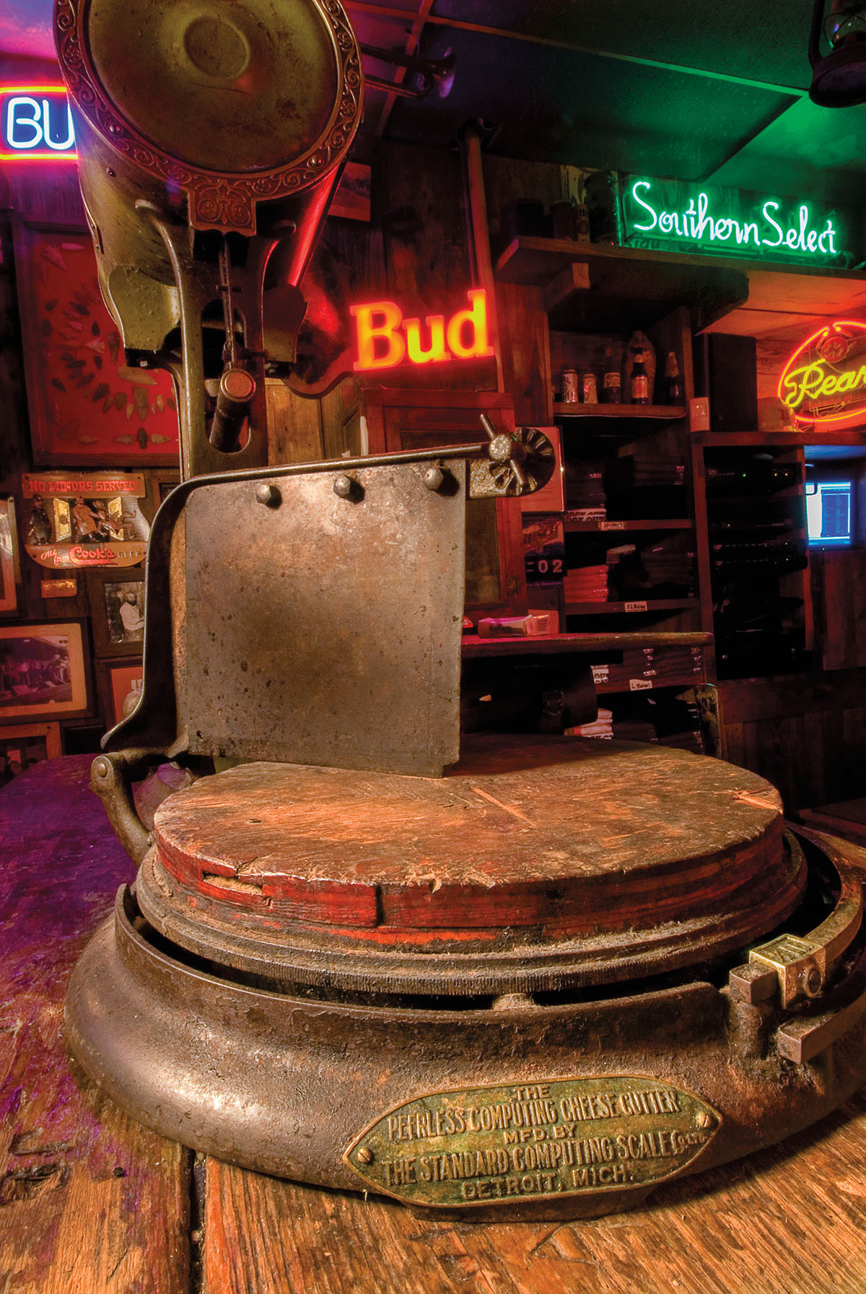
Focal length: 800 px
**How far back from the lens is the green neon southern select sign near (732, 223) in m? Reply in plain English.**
Approximately 2.55 m.

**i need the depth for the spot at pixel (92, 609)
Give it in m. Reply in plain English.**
2.18 m from the camera.

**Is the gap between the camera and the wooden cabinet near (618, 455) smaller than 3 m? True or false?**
true

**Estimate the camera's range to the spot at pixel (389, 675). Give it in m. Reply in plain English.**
0.94 m or so.

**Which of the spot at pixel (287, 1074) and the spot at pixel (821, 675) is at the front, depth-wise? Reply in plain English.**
The spot at pixel (287, 1074) is in front.

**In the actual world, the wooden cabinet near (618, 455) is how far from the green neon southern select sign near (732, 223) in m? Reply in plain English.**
Best guess: 0.84 m.

